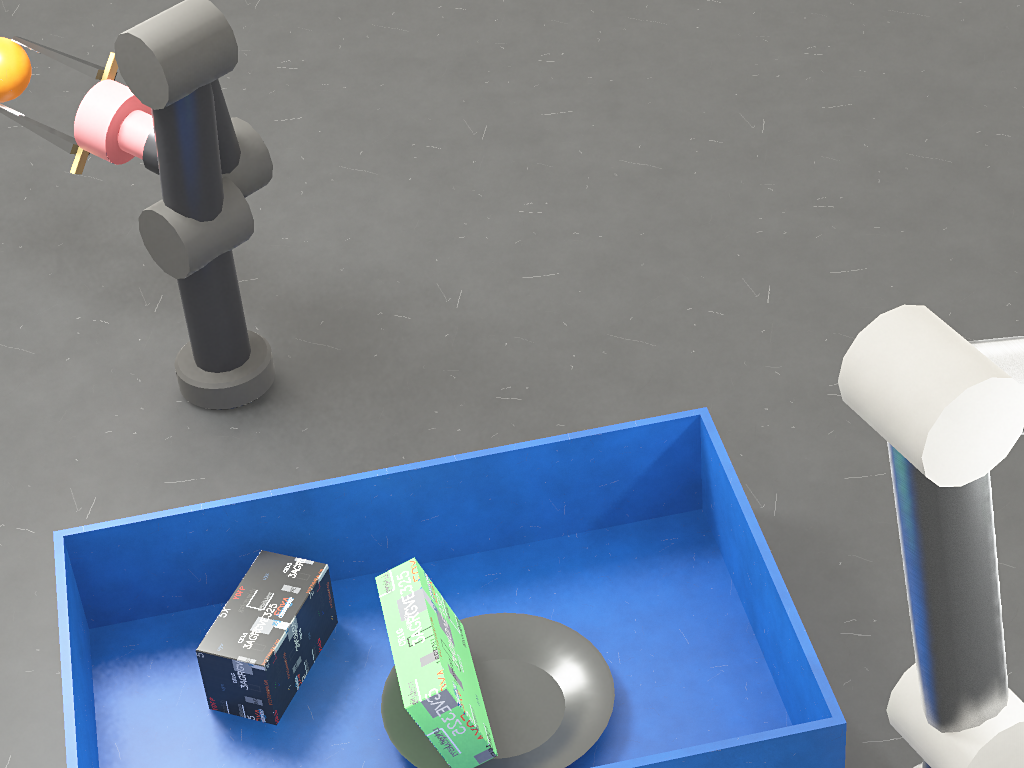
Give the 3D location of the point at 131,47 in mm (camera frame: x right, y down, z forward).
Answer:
(-346, -306, 1963)

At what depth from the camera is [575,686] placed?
6.149ft

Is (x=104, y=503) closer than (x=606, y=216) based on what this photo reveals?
Yes

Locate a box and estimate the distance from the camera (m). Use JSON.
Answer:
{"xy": [435, 667], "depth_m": 1.746}

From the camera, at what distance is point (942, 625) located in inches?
60.07

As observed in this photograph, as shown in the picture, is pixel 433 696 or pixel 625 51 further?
pixel 625 51

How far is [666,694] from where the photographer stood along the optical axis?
1.871 m

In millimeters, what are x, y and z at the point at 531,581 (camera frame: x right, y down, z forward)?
(18, 182, 1991)

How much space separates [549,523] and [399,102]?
2.700ft

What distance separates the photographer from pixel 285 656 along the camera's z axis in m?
1.867

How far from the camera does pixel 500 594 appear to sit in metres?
1.981

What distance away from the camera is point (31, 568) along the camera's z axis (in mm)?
2059

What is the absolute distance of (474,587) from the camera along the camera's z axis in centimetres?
199.1

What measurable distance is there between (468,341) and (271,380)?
0.212m

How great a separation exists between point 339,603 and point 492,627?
154 millimetres

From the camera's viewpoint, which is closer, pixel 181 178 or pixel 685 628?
pixel 685 628

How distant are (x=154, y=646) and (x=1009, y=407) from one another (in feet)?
2.931

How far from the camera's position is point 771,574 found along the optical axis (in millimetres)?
1810
